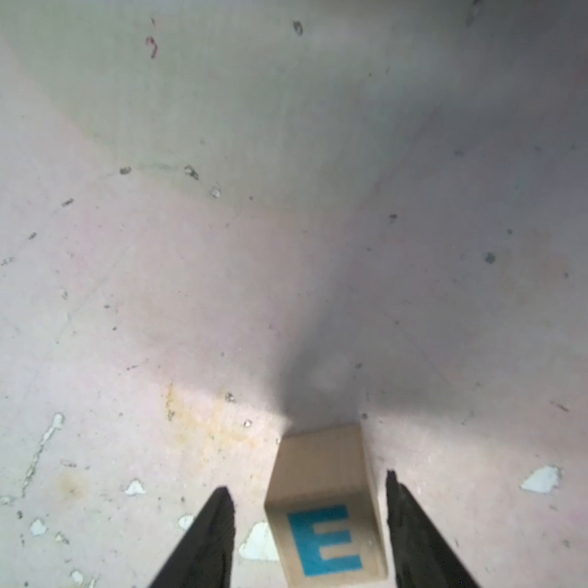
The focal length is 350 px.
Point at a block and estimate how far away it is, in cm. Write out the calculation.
Position in the image: (322, 505)
Endpoints: (267, 517), (376, 501)
Apparent size = sqrt((376 - 267)**2 + (517 - 501)**2) = 110 px
Physical size ~ 2.9 cm
Distance = focal length * physical size / apparent size = 350 * 2.9 / 110 = 9.2 cm
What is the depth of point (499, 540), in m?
0.120
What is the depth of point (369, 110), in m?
0.097
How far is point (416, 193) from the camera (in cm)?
10.0
